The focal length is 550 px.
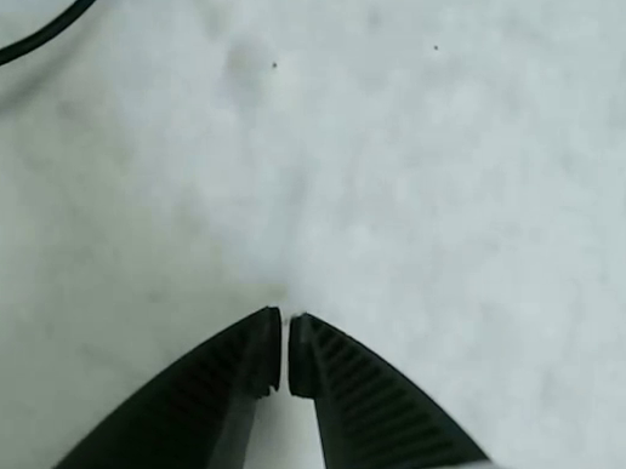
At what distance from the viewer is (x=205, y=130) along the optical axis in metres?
0.145

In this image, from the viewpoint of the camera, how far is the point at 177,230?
0.466 ft

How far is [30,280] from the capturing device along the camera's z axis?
141 millimetres

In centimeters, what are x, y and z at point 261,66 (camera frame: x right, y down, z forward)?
(-1.4, -4.5, 14.6)

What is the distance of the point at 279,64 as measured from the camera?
14.6 cm

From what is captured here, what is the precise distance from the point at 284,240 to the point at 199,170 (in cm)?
2.9

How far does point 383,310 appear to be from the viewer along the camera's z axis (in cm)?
13.8

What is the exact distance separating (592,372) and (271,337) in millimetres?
80

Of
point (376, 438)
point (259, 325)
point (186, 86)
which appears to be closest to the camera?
point (376, 438)

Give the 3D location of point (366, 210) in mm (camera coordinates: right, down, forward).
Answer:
(14, -6, 141)

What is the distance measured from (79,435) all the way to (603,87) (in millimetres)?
160

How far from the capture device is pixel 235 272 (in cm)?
14.0

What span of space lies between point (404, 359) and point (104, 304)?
77 millimetres

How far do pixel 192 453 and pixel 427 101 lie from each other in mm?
103

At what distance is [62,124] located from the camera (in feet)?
0.479

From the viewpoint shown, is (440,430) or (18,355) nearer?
(440,430)

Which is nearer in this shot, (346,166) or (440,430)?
(440,430)

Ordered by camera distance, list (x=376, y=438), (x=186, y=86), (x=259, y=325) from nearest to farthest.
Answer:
(x=376, y=438)
(x=259, y=325)
(x=186, y=86)

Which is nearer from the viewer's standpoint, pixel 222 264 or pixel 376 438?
pixel 376 438

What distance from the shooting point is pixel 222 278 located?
0.459 feet

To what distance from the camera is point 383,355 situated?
0.448 ft

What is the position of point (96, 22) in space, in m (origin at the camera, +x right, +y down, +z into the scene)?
(-0.058, -0.057, 0.149)
